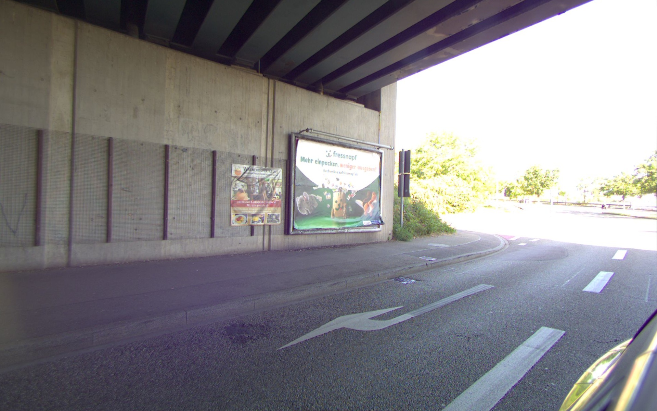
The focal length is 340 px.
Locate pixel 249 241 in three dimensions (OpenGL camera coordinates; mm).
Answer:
(-1921, -976, -8716)

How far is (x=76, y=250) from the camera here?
21.0ft

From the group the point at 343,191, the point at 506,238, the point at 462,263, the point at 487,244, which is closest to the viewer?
the point at 462,263

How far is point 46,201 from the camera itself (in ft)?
20.1

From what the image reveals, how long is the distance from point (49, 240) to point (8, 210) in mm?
760

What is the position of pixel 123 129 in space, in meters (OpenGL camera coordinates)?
(-4.06, 1.41, -6.87)

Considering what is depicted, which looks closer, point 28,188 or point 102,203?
point 28,188

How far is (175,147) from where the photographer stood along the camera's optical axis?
752 cm

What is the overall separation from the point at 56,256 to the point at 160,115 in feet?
10.7

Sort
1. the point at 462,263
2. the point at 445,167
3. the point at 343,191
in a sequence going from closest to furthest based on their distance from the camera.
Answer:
the point at 462,263, the point at 343,191, the point at 445,167

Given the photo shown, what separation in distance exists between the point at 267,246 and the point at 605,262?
9405 millimetres

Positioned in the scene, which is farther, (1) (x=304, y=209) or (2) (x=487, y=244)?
(2) (x=487, y=244)

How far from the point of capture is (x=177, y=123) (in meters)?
7.56

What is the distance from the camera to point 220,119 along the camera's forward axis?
822 cm

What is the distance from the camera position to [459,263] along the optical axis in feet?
30.1

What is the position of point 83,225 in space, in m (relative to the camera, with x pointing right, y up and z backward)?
(-4.58, -0.43, -6.46)

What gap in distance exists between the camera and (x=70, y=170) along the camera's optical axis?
6364mm

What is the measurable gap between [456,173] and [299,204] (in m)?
54.8

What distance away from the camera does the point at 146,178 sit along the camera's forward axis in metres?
7.17

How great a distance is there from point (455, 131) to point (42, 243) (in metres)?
64.4

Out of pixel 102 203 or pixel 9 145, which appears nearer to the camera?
pixel 9 145

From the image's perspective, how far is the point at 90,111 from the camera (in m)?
6.52

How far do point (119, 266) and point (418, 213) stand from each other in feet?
44.1
